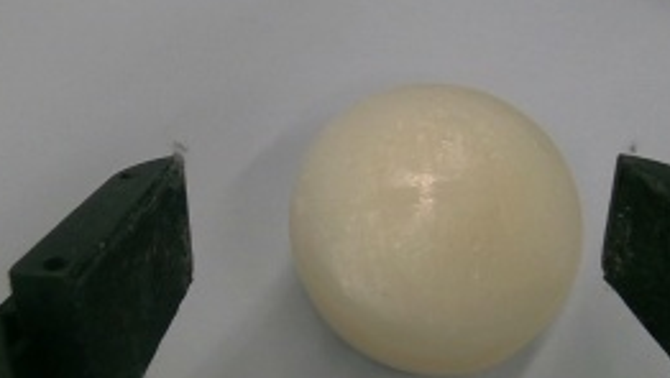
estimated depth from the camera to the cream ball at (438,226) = 116mm.
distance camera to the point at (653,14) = 182mm.
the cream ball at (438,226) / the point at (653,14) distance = 127mm.
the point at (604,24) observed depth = 181mm.
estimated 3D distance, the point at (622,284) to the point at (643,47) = 116mm.
